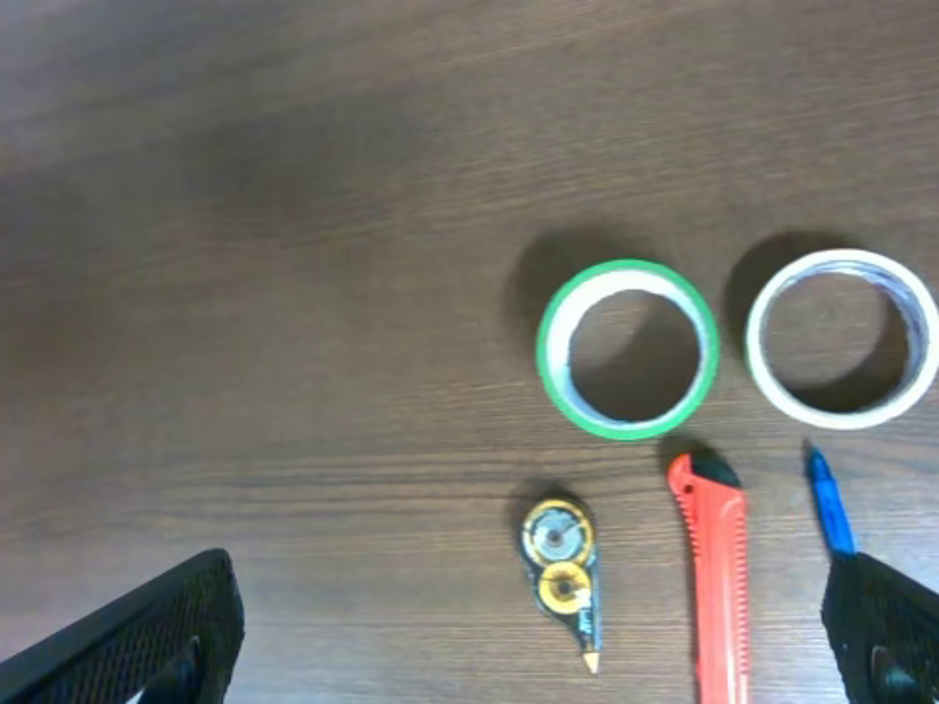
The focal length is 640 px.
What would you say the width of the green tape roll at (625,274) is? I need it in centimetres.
Approx. 9 centimetres.
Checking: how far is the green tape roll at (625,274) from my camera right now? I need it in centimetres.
Approx. 32 centimetres.
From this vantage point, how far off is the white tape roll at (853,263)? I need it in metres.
Approx. 0.32 metres.
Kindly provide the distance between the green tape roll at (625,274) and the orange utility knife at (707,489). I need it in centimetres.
Approx. 12 centimetres.
